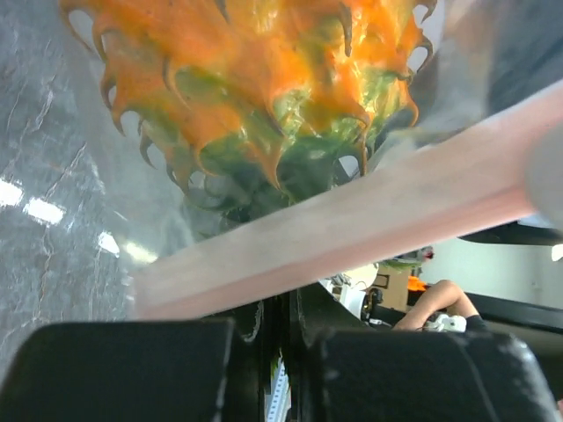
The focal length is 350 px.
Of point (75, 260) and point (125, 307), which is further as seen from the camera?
point (125, 307)

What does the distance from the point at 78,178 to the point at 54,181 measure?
0.022 m

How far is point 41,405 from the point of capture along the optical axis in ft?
0.100

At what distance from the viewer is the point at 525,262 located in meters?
3.431

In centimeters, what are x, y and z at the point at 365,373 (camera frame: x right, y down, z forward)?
(0.8, 1.6, 3.3)

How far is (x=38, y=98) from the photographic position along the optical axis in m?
0.261

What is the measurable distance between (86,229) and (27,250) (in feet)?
0.167

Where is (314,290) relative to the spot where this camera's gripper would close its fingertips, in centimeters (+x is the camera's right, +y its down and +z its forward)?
(0.9, 0.3, -5.3)

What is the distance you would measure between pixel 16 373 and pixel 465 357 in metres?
0.043

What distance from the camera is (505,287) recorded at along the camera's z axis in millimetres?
3408

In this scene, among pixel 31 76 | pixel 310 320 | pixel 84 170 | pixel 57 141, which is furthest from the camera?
pixel 84 170

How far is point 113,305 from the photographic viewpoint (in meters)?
0.345

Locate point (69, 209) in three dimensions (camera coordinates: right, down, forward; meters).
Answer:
(-0.186, -0.002, 0.293)

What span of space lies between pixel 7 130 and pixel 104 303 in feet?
0.575

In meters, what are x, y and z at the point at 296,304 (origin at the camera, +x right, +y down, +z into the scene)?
(0.002, 0.024, 0.090)

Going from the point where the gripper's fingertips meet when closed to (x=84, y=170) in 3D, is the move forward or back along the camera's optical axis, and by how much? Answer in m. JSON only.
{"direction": "forward", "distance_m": 0.154}

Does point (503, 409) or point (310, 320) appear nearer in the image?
point (503, 409)

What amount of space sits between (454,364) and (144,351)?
0.098ft

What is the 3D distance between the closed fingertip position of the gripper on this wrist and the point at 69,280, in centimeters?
24.5

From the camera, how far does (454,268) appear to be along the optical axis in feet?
12.114

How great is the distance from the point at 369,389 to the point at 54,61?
334 mm

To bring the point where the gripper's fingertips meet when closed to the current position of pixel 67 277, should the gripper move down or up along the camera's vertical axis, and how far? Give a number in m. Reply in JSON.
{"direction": "down", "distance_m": 0.038}

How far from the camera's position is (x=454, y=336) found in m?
0.035

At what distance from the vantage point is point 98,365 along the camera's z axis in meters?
0.033

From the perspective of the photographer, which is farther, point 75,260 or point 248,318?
point 75,260

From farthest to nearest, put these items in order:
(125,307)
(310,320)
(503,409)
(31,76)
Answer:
(125,307)
(31,76)
(310,320)
(503,409)

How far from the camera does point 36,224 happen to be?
27.0 centimetres
